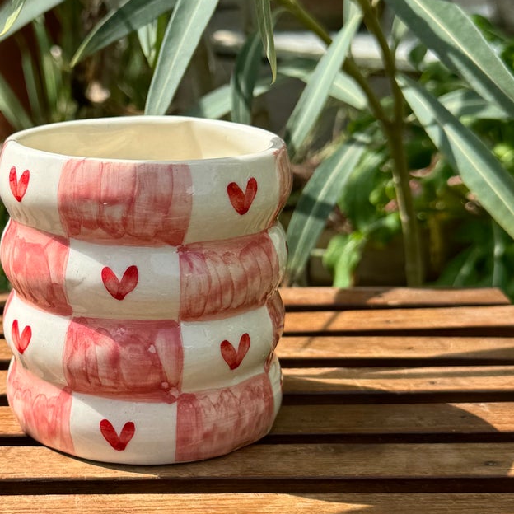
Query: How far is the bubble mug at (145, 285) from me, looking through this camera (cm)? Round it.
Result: It's about 53 cm away.
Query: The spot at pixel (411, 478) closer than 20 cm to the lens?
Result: no
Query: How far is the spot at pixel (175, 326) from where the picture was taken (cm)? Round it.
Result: Close to 54 cm.
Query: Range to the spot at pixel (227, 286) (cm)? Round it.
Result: It's about 54 cm away.
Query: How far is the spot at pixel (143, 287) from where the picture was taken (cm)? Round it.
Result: It's roughly 53 cm from the lens.
